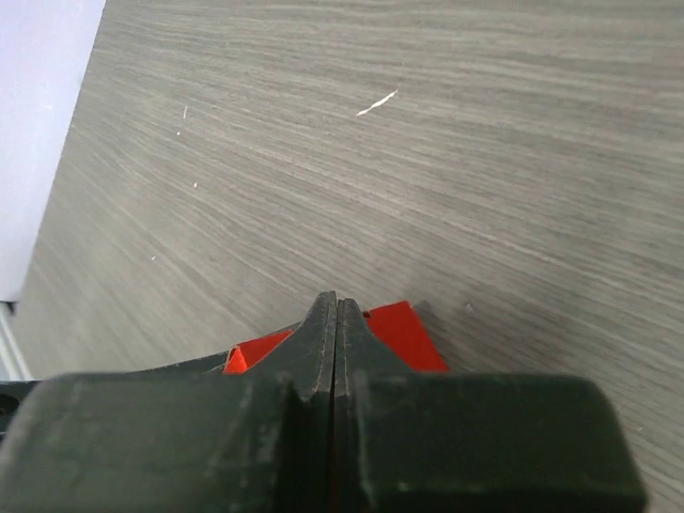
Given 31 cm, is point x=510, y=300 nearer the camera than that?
Yes
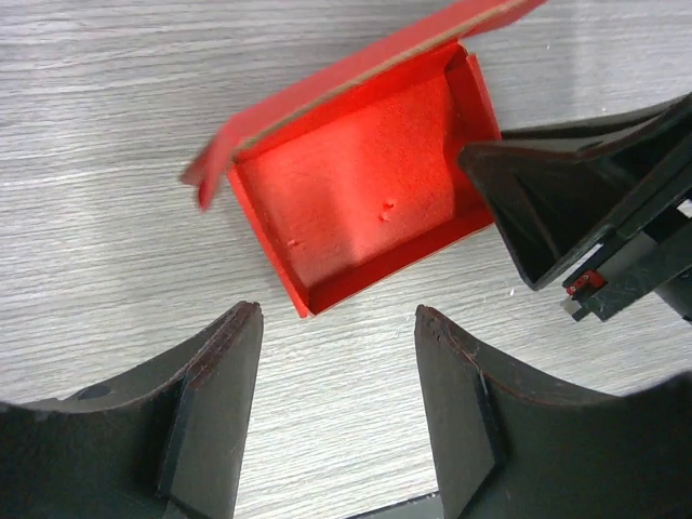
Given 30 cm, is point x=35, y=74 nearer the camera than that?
Yes
